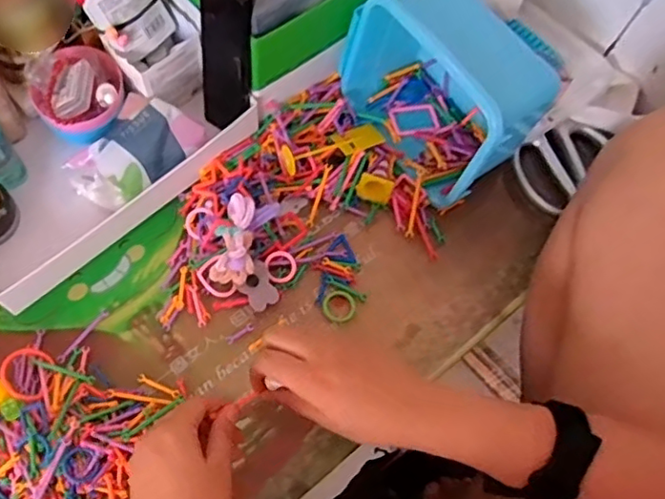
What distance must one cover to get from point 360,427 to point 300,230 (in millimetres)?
224

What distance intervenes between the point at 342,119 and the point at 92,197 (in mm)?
257

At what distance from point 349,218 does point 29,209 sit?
1.025 ft

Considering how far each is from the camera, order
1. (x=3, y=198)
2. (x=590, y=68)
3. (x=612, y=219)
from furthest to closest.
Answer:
(x=590, y=68) > (x=3, y=198) > (x=612, y=219)

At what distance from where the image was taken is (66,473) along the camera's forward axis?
43.0cm

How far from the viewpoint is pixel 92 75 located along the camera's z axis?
0.536 meters

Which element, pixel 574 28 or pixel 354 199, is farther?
pixel 574 28

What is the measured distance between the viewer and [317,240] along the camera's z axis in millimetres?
566

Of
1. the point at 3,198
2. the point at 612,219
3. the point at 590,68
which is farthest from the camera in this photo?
the point at 590,68

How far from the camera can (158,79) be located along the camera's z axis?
565 millimetres

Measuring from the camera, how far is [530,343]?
55.1 cm

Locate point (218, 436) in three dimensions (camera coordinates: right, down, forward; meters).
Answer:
(-0.081, 0.131, 0.393)

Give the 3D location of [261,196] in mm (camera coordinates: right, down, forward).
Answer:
(-72, -48, 576)

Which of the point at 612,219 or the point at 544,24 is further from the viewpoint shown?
the point at 544,24

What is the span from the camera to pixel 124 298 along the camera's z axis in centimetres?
53.1

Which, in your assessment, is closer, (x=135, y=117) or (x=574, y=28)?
(x=135, y=117)

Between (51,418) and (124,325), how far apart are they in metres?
0.106

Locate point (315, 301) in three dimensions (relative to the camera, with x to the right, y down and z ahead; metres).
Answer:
(-0.019, 0.050, 0.550)

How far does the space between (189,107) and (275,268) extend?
0.193 meters

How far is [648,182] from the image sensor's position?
453 millimetres

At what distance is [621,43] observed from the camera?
2.095ft

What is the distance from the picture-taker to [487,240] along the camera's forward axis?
601 mm

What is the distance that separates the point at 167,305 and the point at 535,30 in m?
0.464
